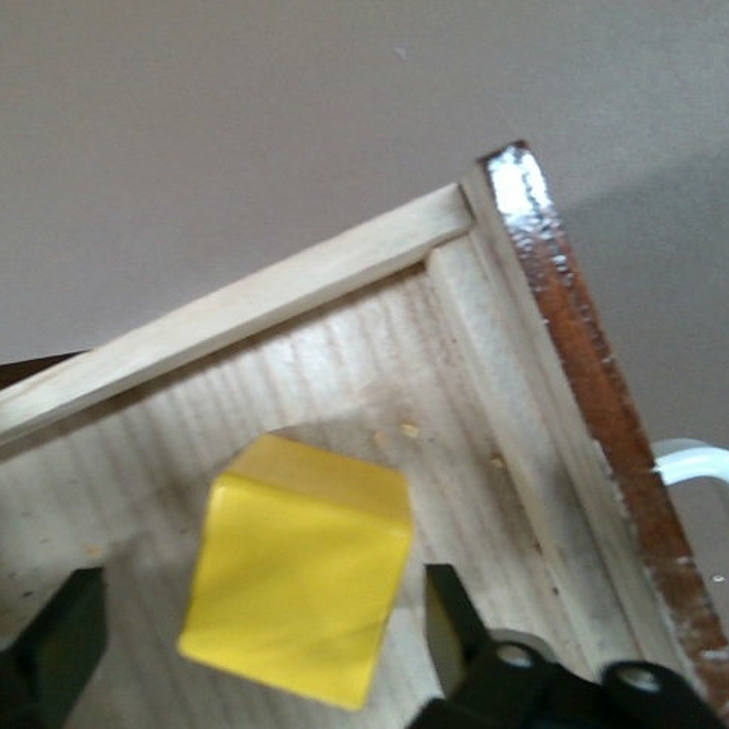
I'm wondering how far the white handle @ (728,473) is from the block @ (299,568). 106 mm
Tell me the width of the block in the real world. 48 mm
Camera-to-block range? 136 mm
